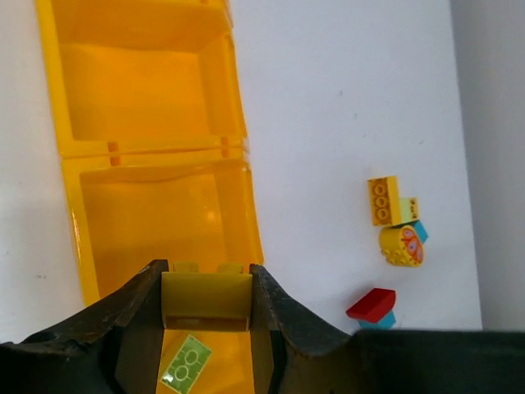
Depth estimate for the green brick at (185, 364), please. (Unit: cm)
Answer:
Close to 33.4 cm.
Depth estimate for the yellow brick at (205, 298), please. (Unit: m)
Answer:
About 0.129 m from the camera.
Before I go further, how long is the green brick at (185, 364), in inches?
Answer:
1.9 in.
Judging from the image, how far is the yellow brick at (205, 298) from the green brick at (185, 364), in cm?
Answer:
~22.9 cm
